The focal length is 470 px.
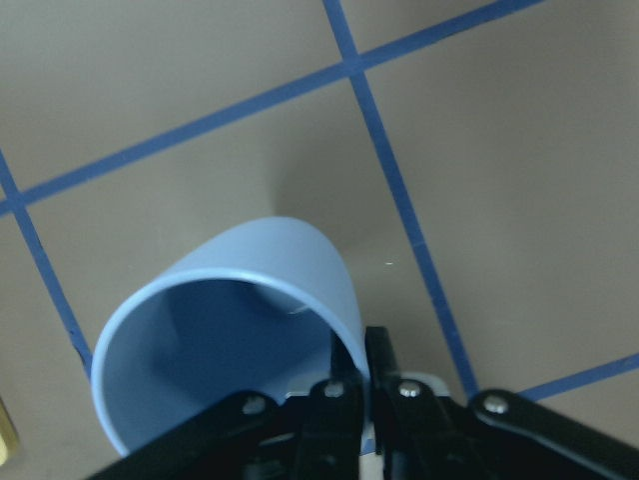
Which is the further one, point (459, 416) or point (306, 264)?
point (306, 264)

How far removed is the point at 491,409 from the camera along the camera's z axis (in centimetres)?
10.3

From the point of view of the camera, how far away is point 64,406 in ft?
1.083

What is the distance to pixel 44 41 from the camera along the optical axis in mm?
292

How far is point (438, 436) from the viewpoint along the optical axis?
0.090 meters

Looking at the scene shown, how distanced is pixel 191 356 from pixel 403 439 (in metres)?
0.117

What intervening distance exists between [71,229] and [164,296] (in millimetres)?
176

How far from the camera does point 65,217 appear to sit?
0.309 metres

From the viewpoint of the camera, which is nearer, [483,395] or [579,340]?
[483,395]

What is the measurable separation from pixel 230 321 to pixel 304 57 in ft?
0.538

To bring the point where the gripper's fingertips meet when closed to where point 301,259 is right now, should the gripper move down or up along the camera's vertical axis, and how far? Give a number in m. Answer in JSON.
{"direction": "up", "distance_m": 0.031}

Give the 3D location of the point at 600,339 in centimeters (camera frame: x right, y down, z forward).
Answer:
(17.5, 6.5, 29.9)

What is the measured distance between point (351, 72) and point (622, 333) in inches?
9.36

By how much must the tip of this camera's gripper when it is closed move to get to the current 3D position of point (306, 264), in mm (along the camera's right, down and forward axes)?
(-19, -30, 4)

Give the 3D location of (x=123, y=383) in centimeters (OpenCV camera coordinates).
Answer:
(-6.5, 4.6, 14.8)

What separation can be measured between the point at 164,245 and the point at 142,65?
0.114 m

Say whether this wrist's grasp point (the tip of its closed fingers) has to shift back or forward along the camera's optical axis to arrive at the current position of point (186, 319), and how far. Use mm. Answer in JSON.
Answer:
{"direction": "forward", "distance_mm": 36}

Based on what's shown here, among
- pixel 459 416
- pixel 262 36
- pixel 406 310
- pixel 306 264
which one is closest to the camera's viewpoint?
pixel 459 416

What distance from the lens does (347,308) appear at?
6.31 inches

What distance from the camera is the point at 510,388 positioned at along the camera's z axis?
0.308 meters

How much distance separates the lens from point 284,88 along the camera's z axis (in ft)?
0.945

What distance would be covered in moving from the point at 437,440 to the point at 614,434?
0.293 metres

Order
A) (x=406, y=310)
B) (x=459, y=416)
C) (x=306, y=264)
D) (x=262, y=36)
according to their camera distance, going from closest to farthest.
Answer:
(x=459, y=416) < (x=306, y=264) < (x=262, y=36) < (x=406, y=310)

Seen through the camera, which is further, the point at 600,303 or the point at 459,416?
the point at 600,303

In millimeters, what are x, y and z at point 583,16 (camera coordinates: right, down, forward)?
(150, -129, 271)

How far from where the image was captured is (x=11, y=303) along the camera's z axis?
32.1 cm

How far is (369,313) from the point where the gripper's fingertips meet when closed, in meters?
0.148
